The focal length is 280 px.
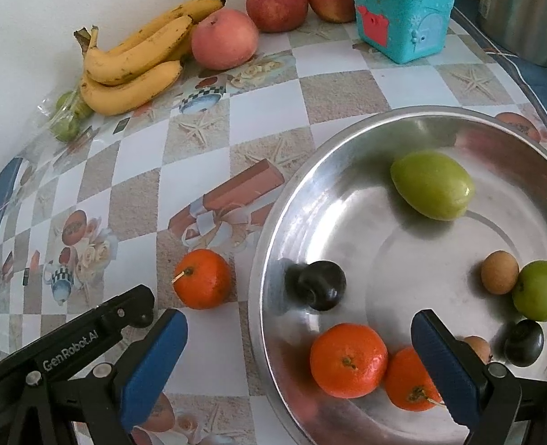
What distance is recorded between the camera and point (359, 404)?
0.125 m

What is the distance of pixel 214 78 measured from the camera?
0.865 feet

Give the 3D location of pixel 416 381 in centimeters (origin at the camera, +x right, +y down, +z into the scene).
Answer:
(6.4, 7.2, 9.9)

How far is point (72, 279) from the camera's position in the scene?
0.223 meters

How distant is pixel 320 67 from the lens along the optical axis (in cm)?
22.8

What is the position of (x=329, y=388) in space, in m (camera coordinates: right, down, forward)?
(0.026, 0.079, 0.114)

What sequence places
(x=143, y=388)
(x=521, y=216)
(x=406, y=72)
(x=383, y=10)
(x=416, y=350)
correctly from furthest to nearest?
(x=406, y=72) > (x=383, y=10) > (x=521, y=216) > (x=416, y=350) > (x=143, y=388)

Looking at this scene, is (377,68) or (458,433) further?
(377,68)

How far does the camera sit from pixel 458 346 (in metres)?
0.068

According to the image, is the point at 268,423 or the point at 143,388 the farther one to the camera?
the point at 268,423

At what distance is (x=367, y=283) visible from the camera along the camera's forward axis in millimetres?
152

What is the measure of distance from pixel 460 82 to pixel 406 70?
0.053 m

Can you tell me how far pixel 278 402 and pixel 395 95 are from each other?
232mm

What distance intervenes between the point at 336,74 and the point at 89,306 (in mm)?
306

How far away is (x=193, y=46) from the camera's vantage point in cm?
23.8

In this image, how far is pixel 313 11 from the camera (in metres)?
0.259

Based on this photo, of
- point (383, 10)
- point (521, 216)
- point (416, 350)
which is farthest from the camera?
point (383, 10)

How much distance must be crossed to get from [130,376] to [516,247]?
0.698 feet

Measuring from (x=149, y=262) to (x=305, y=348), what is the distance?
0.134 m

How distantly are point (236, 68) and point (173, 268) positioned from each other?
212mm

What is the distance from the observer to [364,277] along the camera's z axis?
0.153 metres

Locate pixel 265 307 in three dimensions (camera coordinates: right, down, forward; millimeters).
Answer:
(-4, 42, 134)

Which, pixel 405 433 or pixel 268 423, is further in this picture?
pixel 268 423
